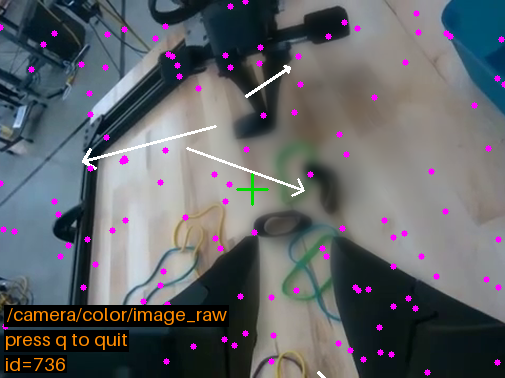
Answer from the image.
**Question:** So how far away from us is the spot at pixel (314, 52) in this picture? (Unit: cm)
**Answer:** 41 cm

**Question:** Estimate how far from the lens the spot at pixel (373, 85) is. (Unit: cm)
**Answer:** 34 cm

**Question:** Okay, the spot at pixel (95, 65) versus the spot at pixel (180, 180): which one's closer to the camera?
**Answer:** the spot at pixel (180, 180)

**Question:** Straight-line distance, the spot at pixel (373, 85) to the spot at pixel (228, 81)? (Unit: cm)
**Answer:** 23 cm

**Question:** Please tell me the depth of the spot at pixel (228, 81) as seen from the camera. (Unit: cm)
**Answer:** 50 cm

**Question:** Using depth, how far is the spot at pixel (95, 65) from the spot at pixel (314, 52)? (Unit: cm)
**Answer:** 391 cm

